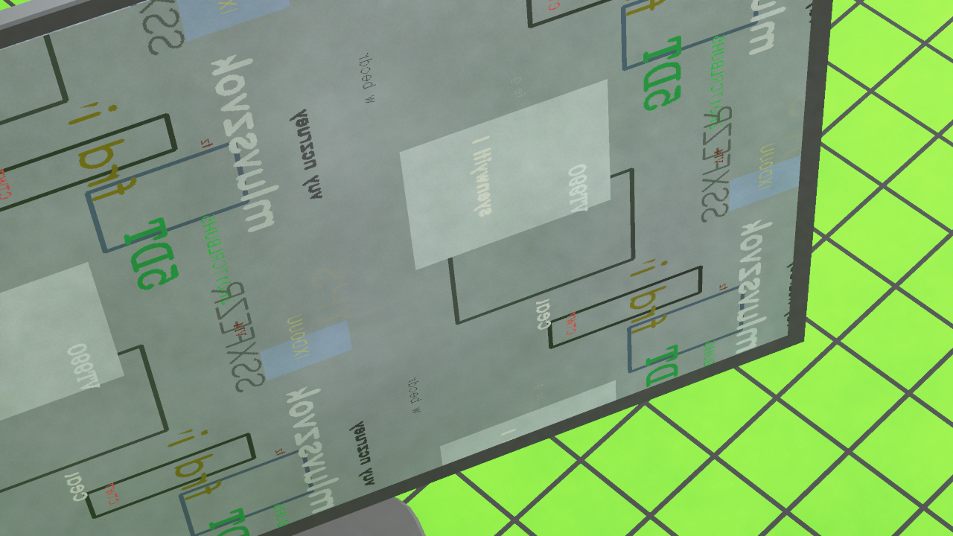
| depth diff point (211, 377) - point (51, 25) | 17.2 cm |
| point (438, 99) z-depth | 85.6 cm |
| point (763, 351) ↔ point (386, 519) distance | 22.7 cm |
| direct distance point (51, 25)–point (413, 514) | 49.3 cm |
